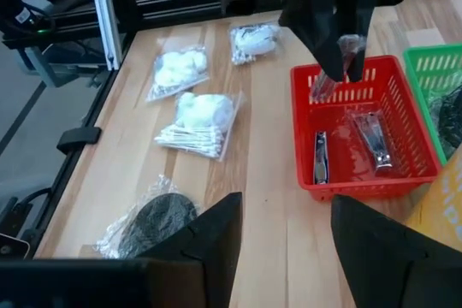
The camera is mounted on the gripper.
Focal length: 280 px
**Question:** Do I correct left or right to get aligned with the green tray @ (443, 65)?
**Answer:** right

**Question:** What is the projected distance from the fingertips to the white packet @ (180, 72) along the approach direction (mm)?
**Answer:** 321 mm

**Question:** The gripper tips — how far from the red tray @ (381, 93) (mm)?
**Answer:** 263 mm

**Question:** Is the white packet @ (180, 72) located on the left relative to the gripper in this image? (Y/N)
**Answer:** Y

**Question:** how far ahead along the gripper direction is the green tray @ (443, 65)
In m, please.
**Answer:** 0.222 m

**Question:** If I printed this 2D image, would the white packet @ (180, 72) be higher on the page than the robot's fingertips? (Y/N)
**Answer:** Y

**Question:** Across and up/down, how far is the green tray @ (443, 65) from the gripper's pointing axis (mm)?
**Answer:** right by 190 mm; up by 42 mm

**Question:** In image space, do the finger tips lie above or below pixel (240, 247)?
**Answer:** above

